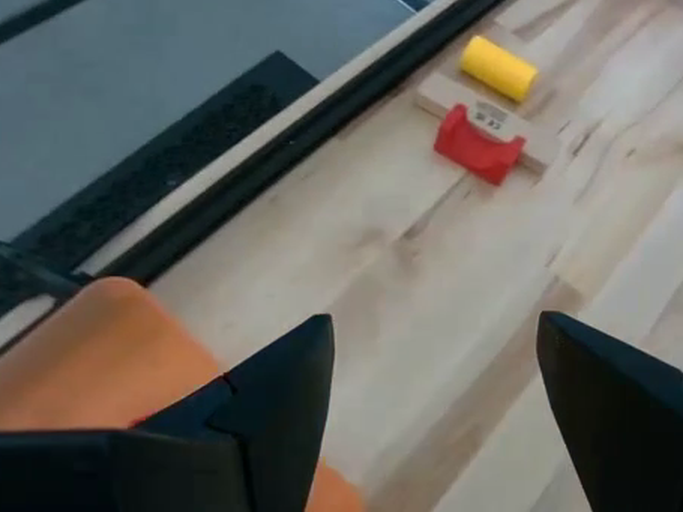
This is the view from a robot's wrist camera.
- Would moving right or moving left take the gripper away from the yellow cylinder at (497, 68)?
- left
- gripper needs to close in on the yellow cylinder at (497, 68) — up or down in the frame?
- up
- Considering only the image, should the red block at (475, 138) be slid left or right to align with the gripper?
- left
